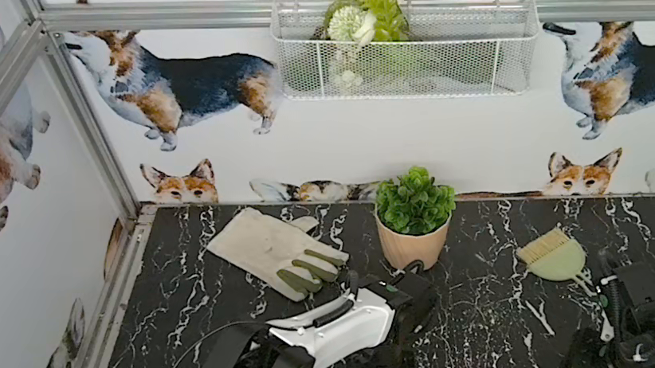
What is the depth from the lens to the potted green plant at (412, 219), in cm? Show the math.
Edges: (376, 219), (449, 219)
Actual size ~ 12.9 cm
Size in pixels = 449 - 376 = 73 px
Focal length ~ 600 px
Depth = focal length * actual size / size in pixels = 600 * 12.9 / 73 = 106.0 cm
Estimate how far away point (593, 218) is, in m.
1.219
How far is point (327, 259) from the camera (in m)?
1.131
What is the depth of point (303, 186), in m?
1.254
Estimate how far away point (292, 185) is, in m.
1.254
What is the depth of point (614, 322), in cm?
69.4
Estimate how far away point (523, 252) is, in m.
1.153
